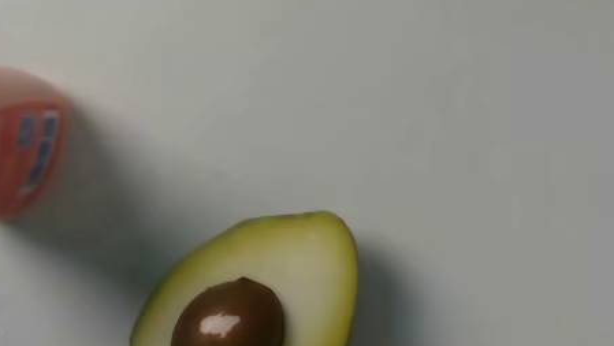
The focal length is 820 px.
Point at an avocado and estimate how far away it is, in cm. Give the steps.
Position in the image: (241, 337)
Endpoints: (131, 345), (350, 324)
Span in pixels = √((350 - 131)² + (345 - 324)²) = 220 px
Real span ≈ 7.5 cm
Depth = focal length · real span / span in pixels = 820 · 7.5 / 220 = 28.0 cm
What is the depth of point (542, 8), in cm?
28.3
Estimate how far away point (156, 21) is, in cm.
29.5
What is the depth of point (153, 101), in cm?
29.8
